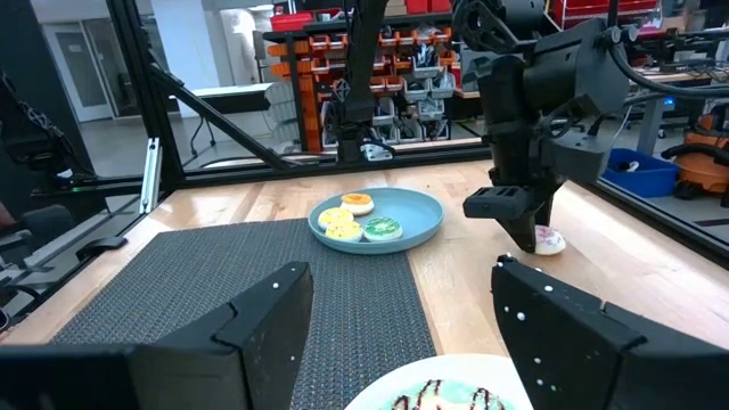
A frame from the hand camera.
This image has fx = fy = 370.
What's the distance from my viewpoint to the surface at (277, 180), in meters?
0.721 m
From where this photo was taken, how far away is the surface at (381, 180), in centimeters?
67.5 cm
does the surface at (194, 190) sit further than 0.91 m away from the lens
no
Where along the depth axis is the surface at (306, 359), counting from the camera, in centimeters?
29.5 cm
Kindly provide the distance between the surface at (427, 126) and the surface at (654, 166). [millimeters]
1646 mm
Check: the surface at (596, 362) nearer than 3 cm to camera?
no
